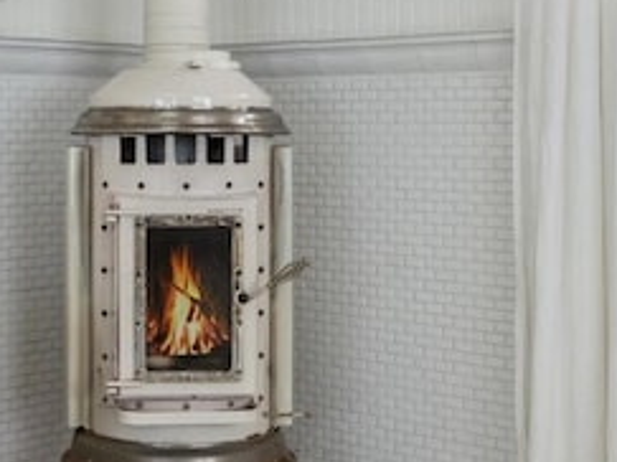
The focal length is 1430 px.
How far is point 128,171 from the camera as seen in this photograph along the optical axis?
3445 mm

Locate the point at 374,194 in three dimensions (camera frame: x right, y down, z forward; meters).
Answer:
(0.18, -0.11, 4.08)

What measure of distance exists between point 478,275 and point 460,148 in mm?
339

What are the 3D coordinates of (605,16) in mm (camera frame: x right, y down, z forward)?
(694, -506, 3435)

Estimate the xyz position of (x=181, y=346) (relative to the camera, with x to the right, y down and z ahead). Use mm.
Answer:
(-309, 280, 3503)

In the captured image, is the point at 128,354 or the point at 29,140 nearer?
the point at 128,354

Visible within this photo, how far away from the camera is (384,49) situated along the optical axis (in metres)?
3.98

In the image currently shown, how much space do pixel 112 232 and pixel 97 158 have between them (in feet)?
0.62

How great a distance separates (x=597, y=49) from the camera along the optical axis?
11.3 ft

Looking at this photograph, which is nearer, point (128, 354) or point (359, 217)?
point (128, 354)

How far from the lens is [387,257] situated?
13.3 ft

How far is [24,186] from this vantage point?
413 centimetres

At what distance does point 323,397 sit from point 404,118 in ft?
2.82

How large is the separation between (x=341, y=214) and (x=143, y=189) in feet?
2.85

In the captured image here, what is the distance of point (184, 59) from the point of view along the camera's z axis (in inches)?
143

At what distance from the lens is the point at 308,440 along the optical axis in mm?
4282

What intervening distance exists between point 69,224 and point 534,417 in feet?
3.98

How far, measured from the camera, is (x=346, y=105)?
4.13 m

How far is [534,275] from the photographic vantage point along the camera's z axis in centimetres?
360

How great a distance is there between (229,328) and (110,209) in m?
0.41

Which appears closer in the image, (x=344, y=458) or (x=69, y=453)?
(x=69, y=453)
